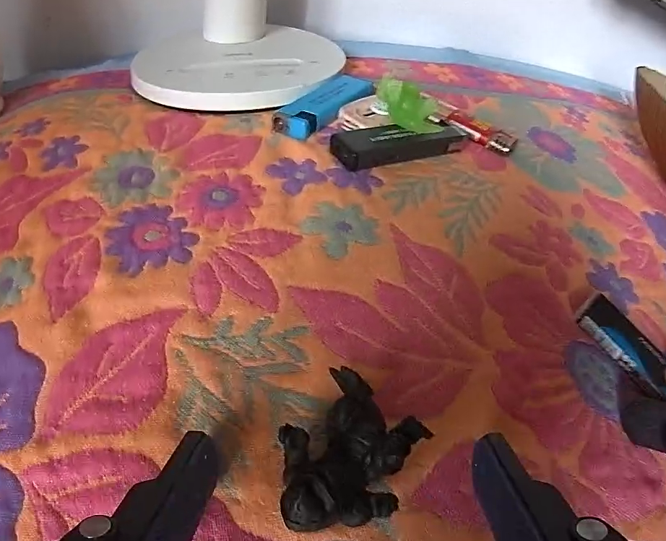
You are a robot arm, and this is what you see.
What's the 3D distance the blue lighter at (321, 106) to the spot at pixel (416, 184)?
(A) 0.073 metres
(B) 0.158 metres
=> (A)
What's the 3D distance the spot at pixel (212, 375) to the floral cloth at (130, 310)?
(A) 0.016 metres
(B) 0.026 metres
(C) 0.040 metres
(D) 0.064 metres
=> (C)
What's the 3D distance the white lamp at (238, 65) to the black lighter at (397, 144)?
(A) 0.083 metres
(B) 0.130 metres
=> (B)
What's the 3D distance the spot at pixel (358, 468) to the spot at pixel (336, 91)?
(A) 0.220 metres
(B) 0.353 metres
=> (A)
What's the 3D distance the spot at pixel (558, 216) to the spot at pixel (318, 297)?
(A) 0.243 metres
(B) 0.146 metres
=> (B)
